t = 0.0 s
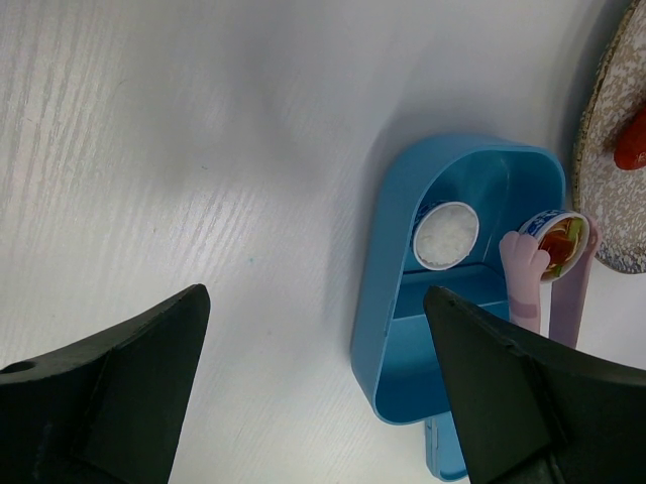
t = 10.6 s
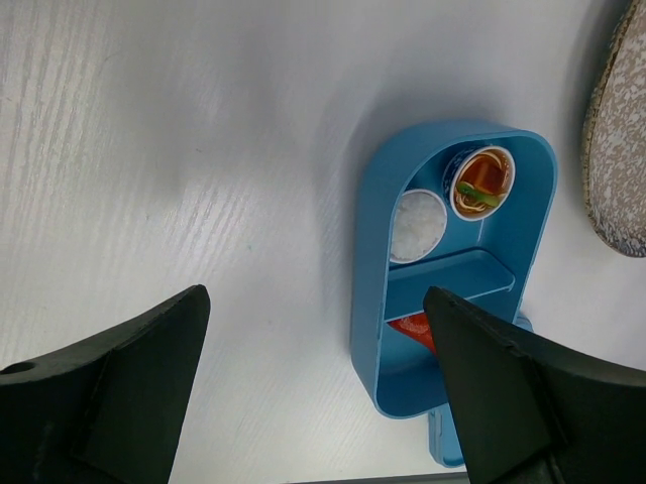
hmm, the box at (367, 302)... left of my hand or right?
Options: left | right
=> right
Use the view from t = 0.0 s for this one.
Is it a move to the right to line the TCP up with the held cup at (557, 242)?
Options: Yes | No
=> Yes
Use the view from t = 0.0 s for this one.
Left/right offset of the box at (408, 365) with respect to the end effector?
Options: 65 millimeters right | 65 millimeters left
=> 65 millimeters right
